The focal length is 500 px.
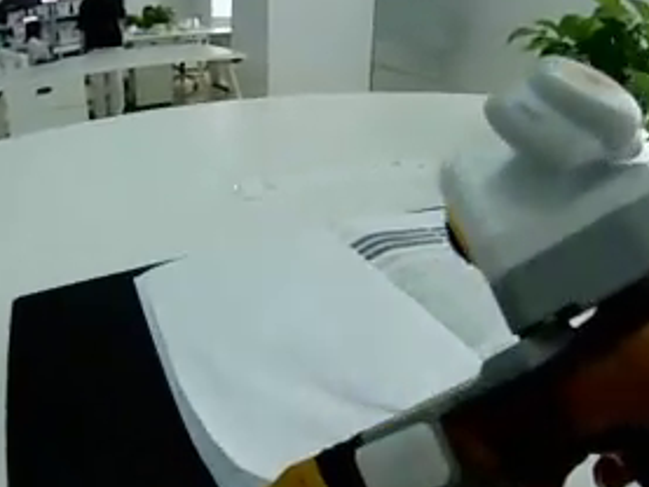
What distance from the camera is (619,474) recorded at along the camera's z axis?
0.143m

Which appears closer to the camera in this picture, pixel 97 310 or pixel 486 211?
pixel 486 211

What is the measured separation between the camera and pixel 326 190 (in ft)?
1.937

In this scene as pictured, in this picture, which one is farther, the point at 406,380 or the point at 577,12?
the point at 577,12

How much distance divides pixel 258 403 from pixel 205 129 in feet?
2.244

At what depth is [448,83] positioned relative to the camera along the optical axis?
3261mm

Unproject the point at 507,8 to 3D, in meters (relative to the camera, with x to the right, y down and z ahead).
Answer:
(1.144, -1.501, 2.703)

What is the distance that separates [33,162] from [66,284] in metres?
0.460

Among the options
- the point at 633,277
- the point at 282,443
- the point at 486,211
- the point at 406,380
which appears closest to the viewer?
the point at 633,277

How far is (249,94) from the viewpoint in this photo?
3036 millimetres

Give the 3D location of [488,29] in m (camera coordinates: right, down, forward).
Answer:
(1.058, -1.406, 2.864)

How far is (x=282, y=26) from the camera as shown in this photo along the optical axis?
106.47 inches

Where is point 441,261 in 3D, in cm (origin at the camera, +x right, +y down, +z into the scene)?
(10.2, 1.4, 42.3)

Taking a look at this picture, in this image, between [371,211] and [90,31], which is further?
[90,31]

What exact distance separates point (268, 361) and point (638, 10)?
1021 millimetres

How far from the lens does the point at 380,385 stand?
0.287 meters

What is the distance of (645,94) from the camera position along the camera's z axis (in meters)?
0.685

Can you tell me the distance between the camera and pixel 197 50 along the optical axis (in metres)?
2.604

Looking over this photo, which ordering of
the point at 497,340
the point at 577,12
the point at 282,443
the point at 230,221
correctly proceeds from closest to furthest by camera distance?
the point at 282,443 → the point at 497,340 → the point at 230,221 → the point at 577,12

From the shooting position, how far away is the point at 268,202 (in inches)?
21.66

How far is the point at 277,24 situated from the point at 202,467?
9.315 feet

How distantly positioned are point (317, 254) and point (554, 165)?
1.017 feet
